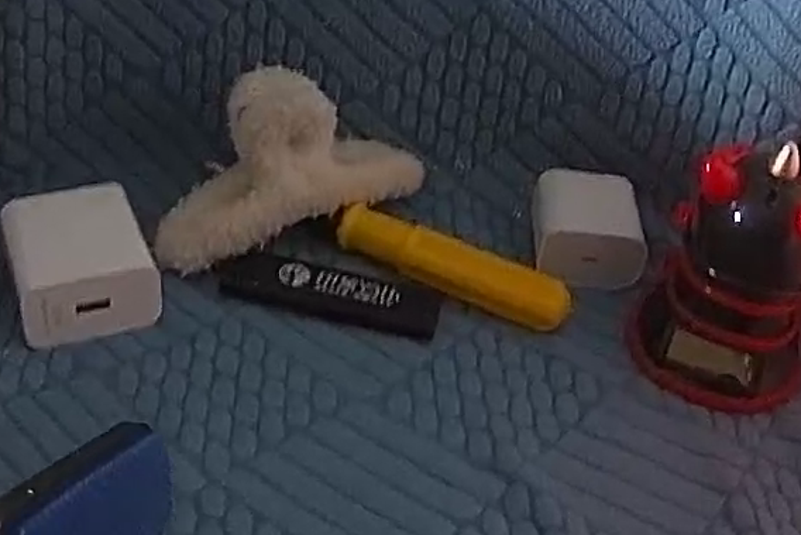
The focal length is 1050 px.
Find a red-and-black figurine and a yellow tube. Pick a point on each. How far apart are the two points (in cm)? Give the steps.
Red-and-black figurine: at (714, 331), depth ≈ 38.9 cm
Yellow tube: at (456, 267), depth ≈ 40.2 cm
Offset in the image plane ≈ 10.0 cm
Depth offset = 40.2 - 38.9 = 1.3 cm
Distance = √(offset in the image plane² + depth offset²) = √(10.0² + 1.3²) = 10.1 cm
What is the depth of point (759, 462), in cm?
36.7
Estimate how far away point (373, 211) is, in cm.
43.6
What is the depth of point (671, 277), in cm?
40.7
